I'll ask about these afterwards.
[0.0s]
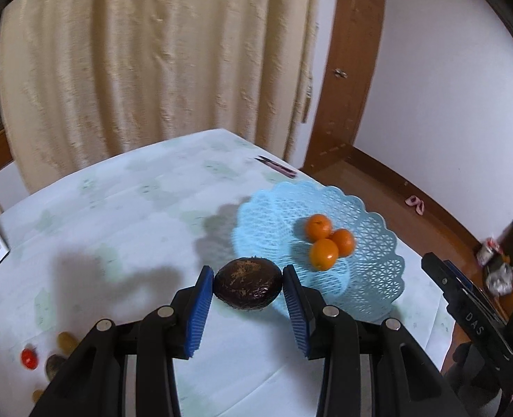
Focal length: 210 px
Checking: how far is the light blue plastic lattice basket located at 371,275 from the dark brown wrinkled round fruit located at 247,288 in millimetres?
Roughly 204 mm in a straight line.

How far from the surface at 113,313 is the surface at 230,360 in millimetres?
About 136 mm, straight-line.

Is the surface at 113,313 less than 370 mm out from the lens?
yes

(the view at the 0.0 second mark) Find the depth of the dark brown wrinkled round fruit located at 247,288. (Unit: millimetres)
The camera is 109 mm from the dark brown wrinkled round fruit located at 247,288.

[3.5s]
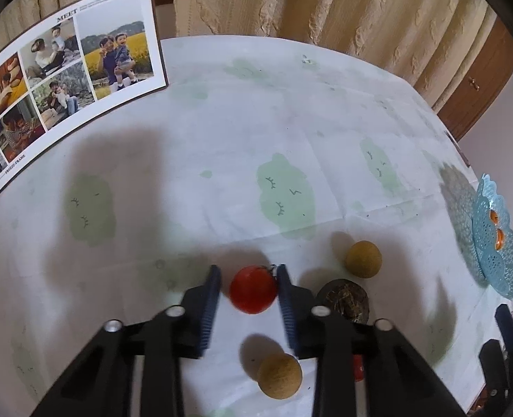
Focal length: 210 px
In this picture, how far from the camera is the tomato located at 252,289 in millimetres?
Roughly 108 mm.

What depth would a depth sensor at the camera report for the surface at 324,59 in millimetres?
Estimated at 288 mm.

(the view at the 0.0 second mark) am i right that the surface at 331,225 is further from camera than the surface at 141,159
no

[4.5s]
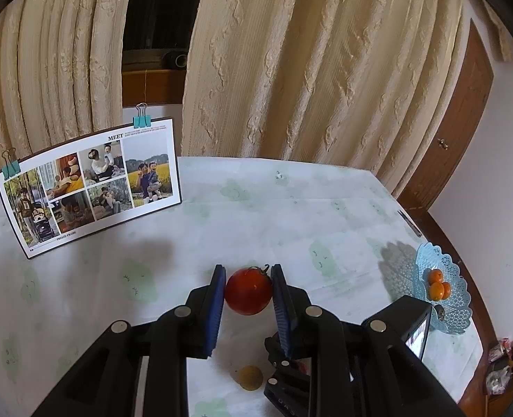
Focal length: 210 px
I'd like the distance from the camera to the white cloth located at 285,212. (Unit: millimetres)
About 383 mm.

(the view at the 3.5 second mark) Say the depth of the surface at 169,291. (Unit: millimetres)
The camera is 113 mm from the surface at 169,291.

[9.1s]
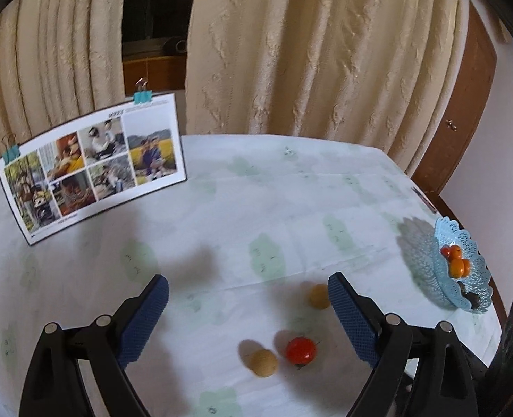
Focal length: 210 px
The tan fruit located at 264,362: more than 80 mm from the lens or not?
yes

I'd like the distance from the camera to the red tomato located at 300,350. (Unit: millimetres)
It's 161 mm away.

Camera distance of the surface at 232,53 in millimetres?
The depth is 463 mm.

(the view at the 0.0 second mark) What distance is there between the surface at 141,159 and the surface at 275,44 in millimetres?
710 mm

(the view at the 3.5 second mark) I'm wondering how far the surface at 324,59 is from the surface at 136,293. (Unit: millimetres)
It comes to 402 mm.

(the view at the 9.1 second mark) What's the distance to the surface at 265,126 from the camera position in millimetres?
Its depth is about 724 mm.

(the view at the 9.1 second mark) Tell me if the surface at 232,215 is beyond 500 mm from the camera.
no

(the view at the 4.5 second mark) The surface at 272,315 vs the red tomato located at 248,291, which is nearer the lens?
The red tomato located at 248,291 is nearer.

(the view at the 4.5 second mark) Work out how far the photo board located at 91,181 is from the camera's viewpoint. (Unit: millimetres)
Estimated at 226 mm.

